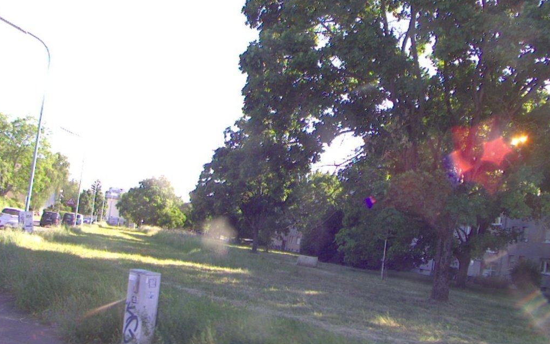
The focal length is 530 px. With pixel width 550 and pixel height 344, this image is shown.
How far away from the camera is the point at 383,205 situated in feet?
45.6

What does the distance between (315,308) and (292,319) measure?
247 cm

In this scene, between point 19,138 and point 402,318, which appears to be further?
point 19,138

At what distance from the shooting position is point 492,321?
1358 centimetres

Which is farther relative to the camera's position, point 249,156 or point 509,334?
point 249,156

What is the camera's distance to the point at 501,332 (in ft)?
36.9

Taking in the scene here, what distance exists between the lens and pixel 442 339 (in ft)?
27.8

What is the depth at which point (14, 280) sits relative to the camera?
793 cm

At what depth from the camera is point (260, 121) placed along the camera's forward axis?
51.1 feet

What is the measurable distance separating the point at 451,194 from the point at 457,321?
3.62m

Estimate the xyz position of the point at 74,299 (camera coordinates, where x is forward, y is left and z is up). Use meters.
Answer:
(7.41, 2.85, -1.75)

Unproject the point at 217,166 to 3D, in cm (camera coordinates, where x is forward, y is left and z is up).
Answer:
(4408, 470, 34)

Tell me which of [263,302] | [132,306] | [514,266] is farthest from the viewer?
[514,266]

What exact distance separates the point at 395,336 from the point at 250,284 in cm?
749

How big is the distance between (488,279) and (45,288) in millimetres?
44471

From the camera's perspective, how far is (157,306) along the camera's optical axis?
230 inches

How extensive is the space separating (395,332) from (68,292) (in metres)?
5.15

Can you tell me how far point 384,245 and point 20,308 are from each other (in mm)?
32188

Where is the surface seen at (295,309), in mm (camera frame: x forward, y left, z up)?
(10166, -405, -2589)

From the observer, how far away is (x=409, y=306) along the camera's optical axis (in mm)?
14533

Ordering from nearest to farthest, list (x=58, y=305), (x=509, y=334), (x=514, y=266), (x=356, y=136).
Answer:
1. (x=58, y=305)
2. (x=509, y=334)
3. (x=356, y=136)
4. (x=514, y=266)

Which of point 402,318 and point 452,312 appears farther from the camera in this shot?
point 452,312

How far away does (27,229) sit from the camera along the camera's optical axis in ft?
73.7
